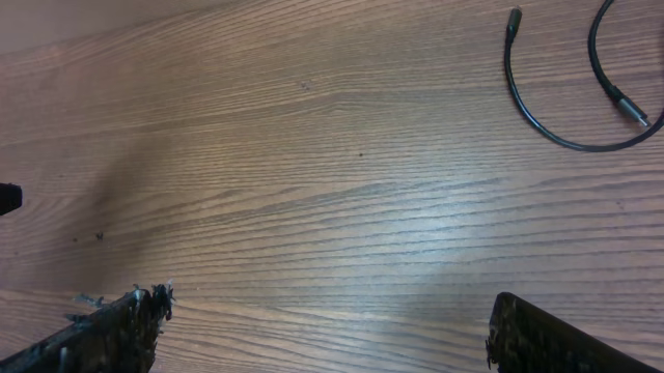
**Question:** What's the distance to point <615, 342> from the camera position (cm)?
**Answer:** It's 24.6 centimeters away.

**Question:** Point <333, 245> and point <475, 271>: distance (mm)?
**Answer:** Around 128 millimeters, point to point.

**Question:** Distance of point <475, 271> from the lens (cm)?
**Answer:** Roughly 28.4 centimeters.

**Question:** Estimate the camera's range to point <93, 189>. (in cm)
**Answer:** Depth: 43.7 centimeters.

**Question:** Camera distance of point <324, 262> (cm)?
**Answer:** About 32.4 centimeters from the camera.

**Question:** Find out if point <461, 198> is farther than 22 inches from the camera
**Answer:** no

